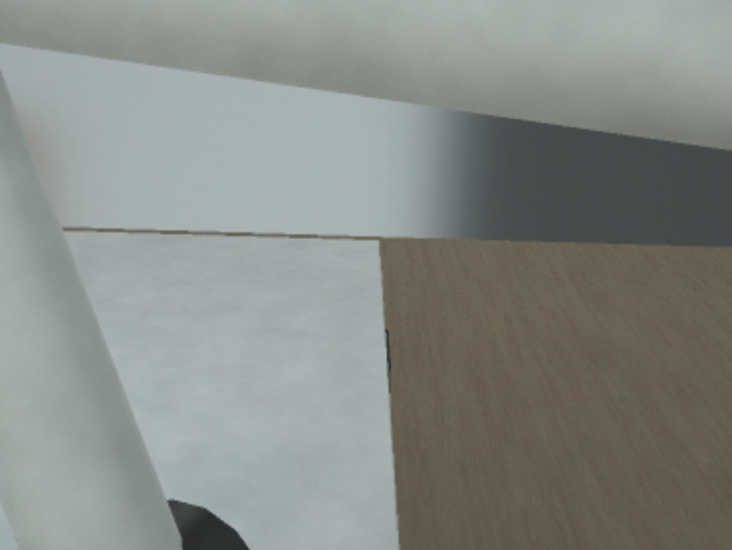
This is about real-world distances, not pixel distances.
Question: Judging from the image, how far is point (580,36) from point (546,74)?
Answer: about 0.018 metres

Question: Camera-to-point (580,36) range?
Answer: about 0.343 metres

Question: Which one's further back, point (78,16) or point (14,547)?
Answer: point (14,547)

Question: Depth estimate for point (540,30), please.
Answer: about 0.342 metres

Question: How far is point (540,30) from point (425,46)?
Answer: about 0.044 metres

